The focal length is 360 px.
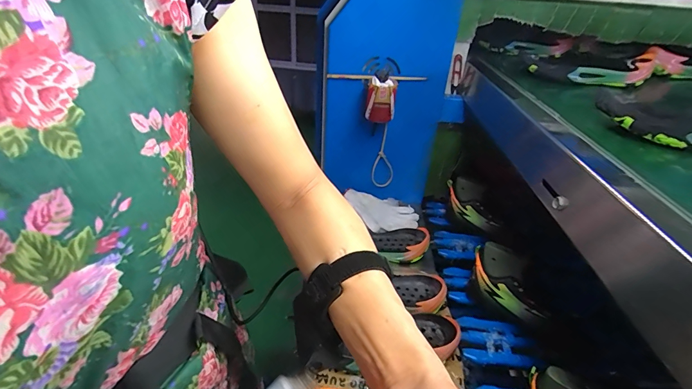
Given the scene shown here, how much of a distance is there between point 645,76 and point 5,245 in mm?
941

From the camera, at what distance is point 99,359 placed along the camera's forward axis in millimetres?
197

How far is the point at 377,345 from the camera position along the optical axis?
9.75 inches

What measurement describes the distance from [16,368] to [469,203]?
915 mm

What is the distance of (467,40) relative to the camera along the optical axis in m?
0.820

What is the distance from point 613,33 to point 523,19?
208 millimetres

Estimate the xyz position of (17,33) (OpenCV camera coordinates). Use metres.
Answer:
(-0.117, -0.057, 0.127)

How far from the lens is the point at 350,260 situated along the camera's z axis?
0.298 meters

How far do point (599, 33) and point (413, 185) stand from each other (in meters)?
0.541

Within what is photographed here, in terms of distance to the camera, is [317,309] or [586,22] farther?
[586,22]

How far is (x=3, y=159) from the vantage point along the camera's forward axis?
127 mm

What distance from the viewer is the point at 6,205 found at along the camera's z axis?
13.0 cm

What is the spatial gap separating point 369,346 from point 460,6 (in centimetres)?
76.5

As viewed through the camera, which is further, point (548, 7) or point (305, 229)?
point (548, 7)

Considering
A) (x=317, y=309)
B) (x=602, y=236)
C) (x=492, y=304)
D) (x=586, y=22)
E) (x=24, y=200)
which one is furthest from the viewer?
(x=586, y=22)

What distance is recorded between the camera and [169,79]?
19.1 centimetres

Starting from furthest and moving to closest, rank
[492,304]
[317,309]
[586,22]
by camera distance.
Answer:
[586,22] → [492,304] → [317,309]

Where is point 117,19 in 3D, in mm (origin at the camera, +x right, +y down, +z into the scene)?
(-104, -79, 162)

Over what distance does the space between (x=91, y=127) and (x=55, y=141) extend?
0.048 feet

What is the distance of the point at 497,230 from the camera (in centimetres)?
89.6

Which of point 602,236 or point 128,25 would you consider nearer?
point 128,25

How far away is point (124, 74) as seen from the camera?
6.55 inches

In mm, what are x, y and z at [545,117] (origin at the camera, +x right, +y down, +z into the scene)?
(286, -111, 514)
